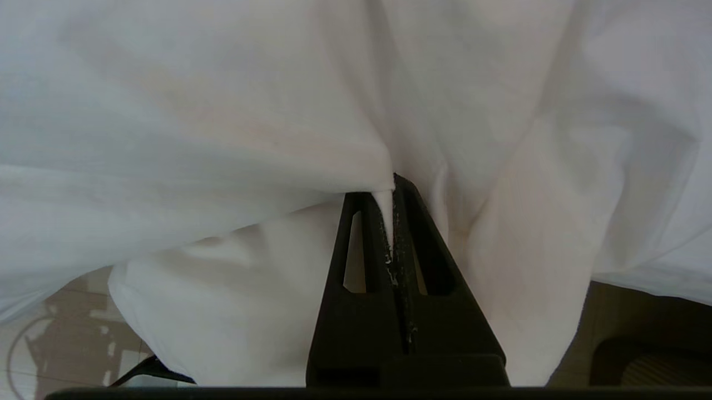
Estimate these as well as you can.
Prompt: Along the viewing direction, how far away is the point at (463, 183)? Report lengths in millimeters.
Response: Roughly 209 mm.

Prompt: is the point at (533, 162) closer than 300 mm to the camera
Response: Yes.

Prompt: How far apart are the point at (550, 130) and the point at (270, 225) in real space, point to point? Report lengths in millimeters.
Response: Roughly 183 mm.

Prompt: Depth estimate for the point at (554, 146), please. Report lengths in millimeters.
Response: Roughly 216 mm.

Prompt: What's the depth of the point at (193, 251) in this frame? Report lengths in millimeters.
Response: Roughly 229 mm.

